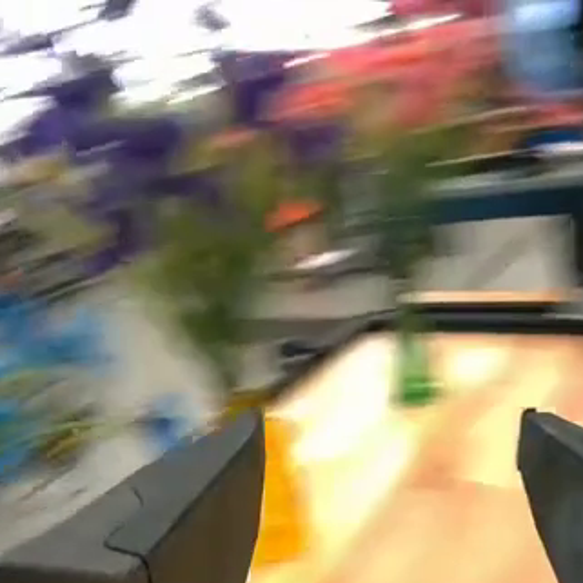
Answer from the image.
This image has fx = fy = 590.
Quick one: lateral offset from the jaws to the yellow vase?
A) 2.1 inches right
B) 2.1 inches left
B
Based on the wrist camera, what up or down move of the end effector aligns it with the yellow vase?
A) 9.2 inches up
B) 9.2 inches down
B
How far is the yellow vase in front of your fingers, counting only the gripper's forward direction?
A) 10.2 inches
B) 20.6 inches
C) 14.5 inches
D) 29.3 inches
A
